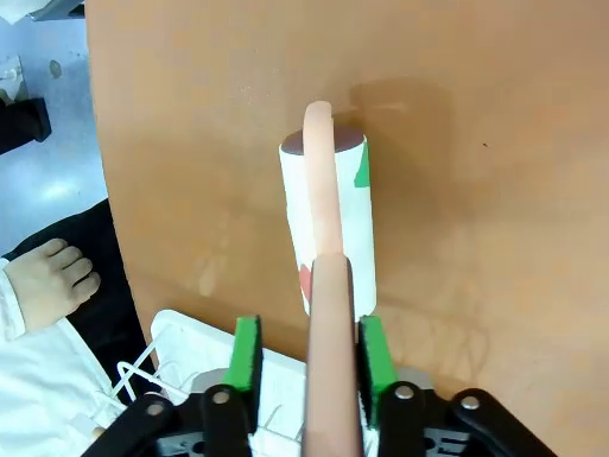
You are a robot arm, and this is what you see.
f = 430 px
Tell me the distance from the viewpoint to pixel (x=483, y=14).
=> 0.171 meters
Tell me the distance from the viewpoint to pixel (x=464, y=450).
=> 0.093 meters
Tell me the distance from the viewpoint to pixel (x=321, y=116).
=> 0.176 meters
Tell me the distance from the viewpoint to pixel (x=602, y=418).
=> 0.252 meters
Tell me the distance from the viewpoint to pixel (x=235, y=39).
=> 0.229 meters
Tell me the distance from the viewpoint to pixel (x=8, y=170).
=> 1.725 meters
